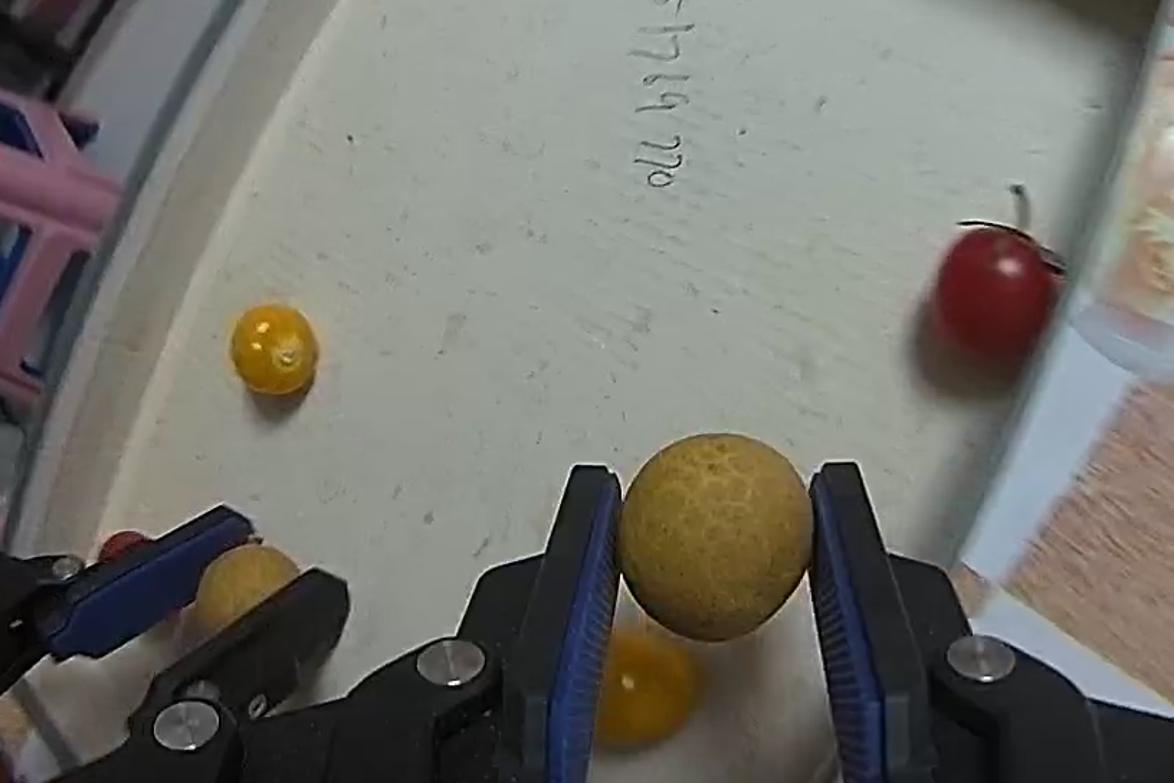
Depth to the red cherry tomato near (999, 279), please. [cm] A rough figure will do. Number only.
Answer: 15
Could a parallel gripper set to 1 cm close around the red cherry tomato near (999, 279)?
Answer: no
